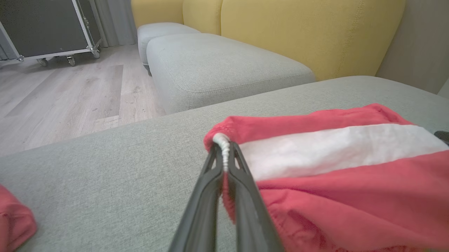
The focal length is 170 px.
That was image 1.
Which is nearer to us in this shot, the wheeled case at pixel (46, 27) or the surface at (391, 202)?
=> The surface at (391, 202)
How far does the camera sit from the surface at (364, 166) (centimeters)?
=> 13.3 centimetres
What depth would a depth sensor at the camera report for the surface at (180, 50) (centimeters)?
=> 80.6 centimetres
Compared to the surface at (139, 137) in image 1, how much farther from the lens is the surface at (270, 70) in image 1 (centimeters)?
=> 35.5 centimetres
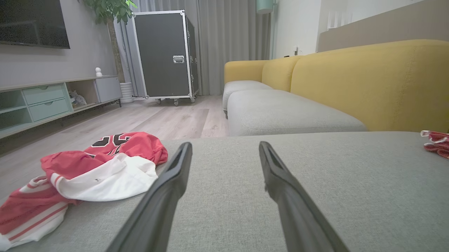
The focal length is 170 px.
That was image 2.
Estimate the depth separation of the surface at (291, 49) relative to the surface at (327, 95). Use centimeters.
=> 132.6 centimetres
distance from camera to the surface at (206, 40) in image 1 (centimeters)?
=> 96.3 centimetres
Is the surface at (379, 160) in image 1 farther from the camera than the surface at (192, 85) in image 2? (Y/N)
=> N
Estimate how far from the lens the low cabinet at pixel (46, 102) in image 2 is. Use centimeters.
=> 155.2 centimetres
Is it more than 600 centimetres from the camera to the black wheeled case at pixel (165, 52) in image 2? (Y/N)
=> N
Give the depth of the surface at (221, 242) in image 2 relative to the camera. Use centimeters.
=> 20.4 centimetres
